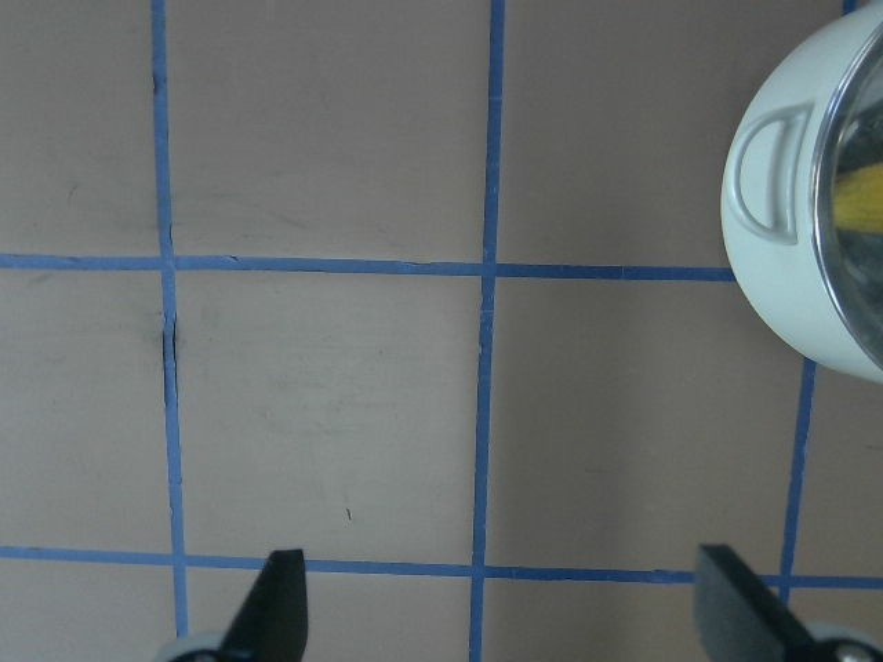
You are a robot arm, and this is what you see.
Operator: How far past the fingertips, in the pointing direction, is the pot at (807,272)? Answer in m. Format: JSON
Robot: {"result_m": 0.194}
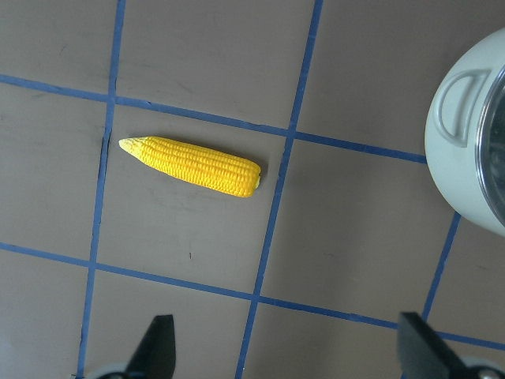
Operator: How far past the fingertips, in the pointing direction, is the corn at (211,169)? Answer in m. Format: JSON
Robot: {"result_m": 0.290}
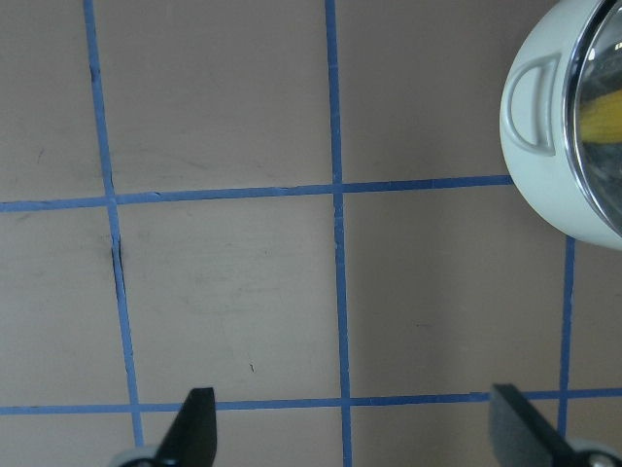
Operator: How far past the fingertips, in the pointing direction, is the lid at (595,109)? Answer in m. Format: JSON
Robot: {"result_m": 0.227}
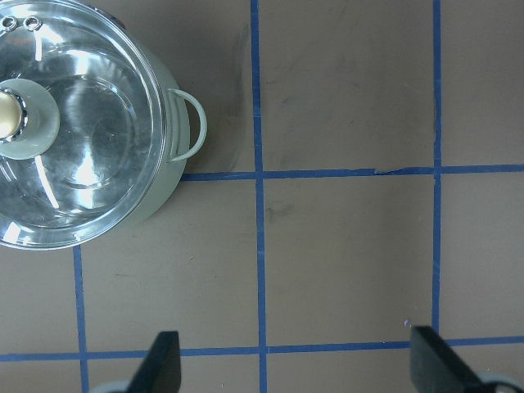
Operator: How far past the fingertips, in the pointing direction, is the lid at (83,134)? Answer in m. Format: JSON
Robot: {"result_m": 0.295}
